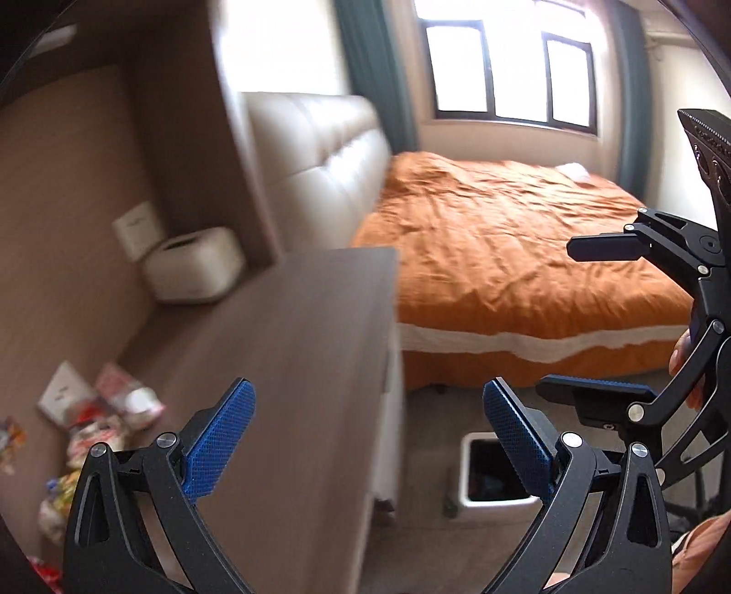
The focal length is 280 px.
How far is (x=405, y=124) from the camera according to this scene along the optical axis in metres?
1.846

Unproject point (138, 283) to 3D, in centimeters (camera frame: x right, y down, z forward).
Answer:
(-40.2, -4.1, 37.7)

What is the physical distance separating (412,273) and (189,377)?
66.7 cm

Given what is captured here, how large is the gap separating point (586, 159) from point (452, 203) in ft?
5.817

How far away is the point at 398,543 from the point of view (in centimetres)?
65.5

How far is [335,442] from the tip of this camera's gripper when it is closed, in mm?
116

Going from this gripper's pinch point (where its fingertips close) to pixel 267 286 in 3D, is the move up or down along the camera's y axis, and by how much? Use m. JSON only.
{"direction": "up", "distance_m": 0.064}

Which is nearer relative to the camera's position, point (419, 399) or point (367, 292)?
point (367, 292)

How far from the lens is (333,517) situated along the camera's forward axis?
162mm

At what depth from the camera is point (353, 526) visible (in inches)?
6.15

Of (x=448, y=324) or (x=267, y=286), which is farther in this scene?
(x=448, y=324)

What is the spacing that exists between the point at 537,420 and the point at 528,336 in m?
0.728

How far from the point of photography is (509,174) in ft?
4.949

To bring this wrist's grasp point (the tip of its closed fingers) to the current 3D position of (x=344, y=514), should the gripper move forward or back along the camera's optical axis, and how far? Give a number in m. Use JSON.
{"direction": "forward", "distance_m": 0.033}

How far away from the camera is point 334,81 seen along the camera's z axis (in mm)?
1331

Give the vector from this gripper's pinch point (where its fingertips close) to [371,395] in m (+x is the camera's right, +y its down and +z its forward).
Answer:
(0.006, 0.045, 0.115)

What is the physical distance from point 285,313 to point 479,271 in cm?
63.5

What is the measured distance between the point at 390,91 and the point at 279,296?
2.099 metres

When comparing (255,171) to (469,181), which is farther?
(469,181)

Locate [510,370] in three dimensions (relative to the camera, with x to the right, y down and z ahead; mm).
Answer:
(470, 209, 815)

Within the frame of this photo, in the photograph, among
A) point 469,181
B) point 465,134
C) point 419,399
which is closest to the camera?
point 419,399

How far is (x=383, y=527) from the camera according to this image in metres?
0.710

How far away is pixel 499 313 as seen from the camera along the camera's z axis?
698 mm

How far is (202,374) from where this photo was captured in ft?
0.945

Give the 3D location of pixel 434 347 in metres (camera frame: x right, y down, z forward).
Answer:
(0.194, 0.117, 0.775)

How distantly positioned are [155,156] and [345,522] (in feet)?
1.911

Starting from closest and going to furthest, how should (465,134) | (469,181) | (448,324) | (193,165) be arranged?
(193,165), (448,324), (469,181), (465,134)
